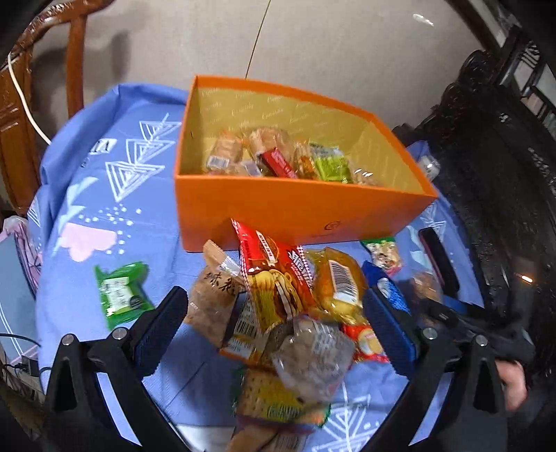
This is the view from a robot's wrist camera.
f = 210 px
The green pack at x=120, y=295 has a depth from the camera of 149 mm.
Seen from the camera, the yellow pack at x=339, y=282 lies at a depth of 195 mm.
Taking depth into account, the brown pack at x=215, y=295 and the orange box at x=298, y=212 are 105 mm apart.
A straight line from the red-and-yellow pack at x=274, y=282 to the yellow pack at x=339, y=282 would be 67 mm long.
